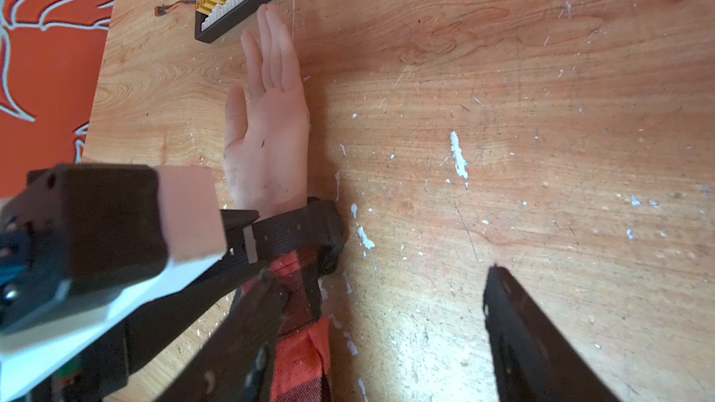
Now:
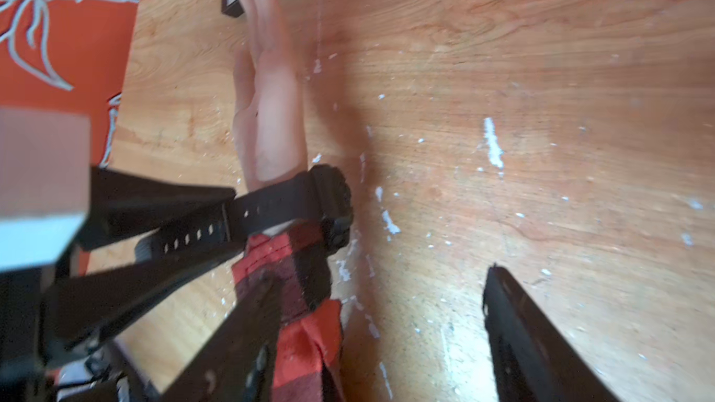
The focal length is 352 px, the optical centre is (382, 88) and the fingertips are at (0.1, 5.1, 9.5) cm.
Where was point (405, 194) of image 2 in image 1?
[378, 209]
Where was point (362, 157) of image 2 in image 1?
[337, 175]
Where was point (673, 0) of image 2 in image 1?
[607, 20]
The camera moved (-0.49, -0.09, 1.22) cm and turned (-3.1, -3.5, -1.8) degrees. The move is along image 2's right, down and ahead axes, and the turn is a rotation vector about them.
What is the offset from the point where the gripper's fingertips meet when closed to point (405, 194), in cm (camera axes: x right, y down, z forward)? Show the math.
In image 1: (378, 209)
Lens distortion: small
With the camera's turn undone = (378, 209) rotated by (3.1, 3.5, 1.8) degrees = (396, 188)
Shift in x = 396 - 405 = -9 px, too small to triangulate
Depth by eye: about 24.0 cm
Right of the camera: about 1.5 cm
Down from the camera: about 6.8 cm
Offset = (right, down, depth) - fingertips = (1.5, 6.8, 24.0) - (0.1, 5.1, 9.5) = (1.4, 1.7, 14.5) cm
Between the fingers? no
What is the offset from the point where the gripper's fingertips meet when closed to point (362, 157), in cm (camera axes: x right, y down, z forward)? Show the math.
In image 1: (337, 175)
Lens distortion: small
With the camera's turn undone = (337, 175) rotated by (3.1, 3.5, 1.8) degrees = (357, 153)
Shift in x = 357 - 362 = -5 px, too small to triangulate
Depth by eye: about 27.0 cm
Right of the camera: about -1.5 cm
Down from the camera: about 4.9 cm
Offset = (right, down, depth) - fingertips = (-1.5, 4.9, 27.0) - (0.1, 5.1, 9.5) = (-1.6, -0.2, 17.5) cm
Between the fingers? no
